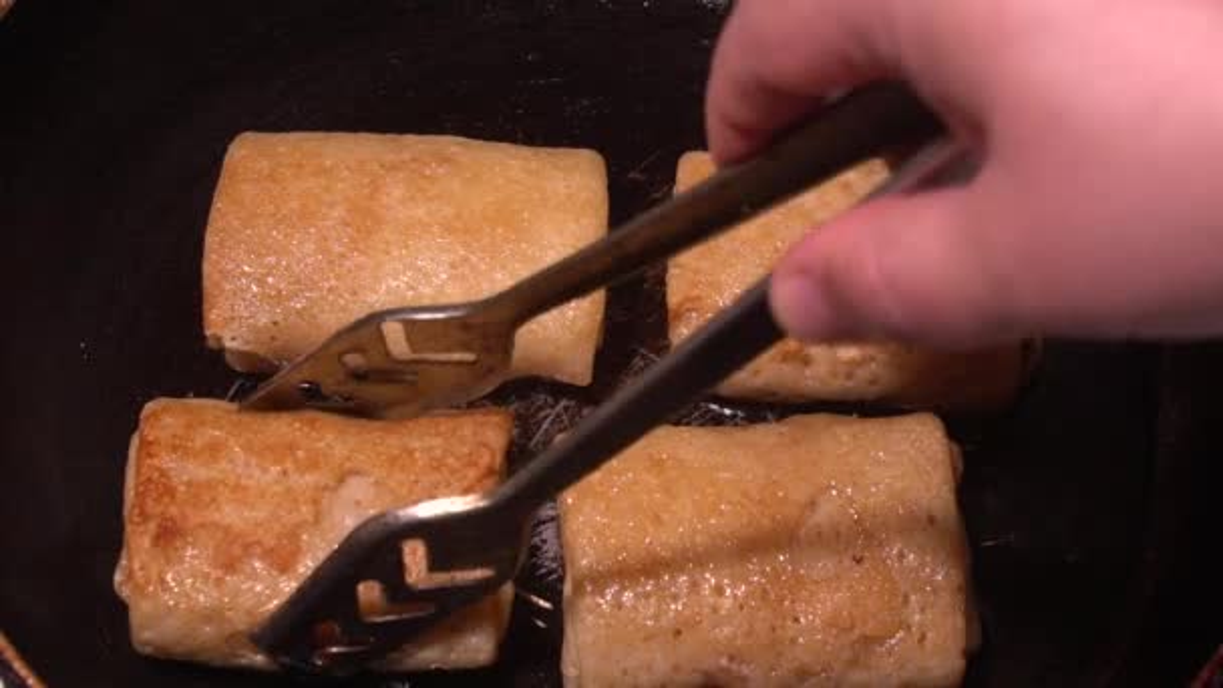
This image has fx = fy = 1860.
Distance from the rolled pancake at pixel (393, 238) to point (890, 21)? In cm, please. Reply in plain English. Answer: Around 19.0 cm.
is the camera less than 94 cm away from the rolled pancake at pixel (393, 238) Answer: Yes.
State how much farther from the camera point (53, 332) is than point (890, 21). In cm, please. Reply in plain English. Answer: I'd say 17.8 cm.
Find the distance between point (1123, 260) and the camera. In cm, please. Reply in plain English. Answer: About 30.6 cm from the camera.
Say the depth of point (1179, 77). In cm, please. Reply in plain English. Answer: The depth is 30.1 cm.
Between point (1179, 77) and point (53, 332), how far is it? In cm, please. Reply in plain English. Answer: About 32.7 cm, straight-line.
